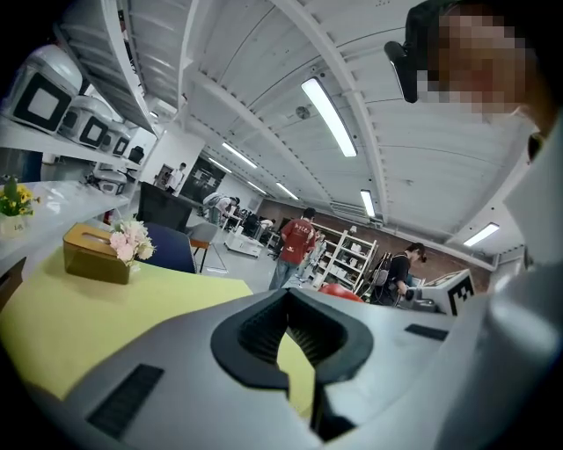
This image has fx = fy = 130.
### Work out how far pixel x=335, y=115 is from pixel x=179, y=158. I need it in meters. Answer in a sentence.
Measured in 3D, the distance from pixel x=335, y=115 to pixel x=179, y=158 is 4.897 m.

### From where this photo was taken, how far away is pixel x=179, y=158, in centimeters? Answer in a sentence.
From the viewpoint of this photo, pixel x=179, y=158 is 362.1 cm away.

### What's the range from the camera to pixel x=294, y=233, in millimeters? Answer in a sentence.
Pixel x=294, y=233 appears at a camera distance of 1840 mm.

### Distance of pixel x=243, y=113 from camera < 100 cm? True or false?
false

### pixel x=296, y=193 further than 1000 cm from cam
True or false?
false

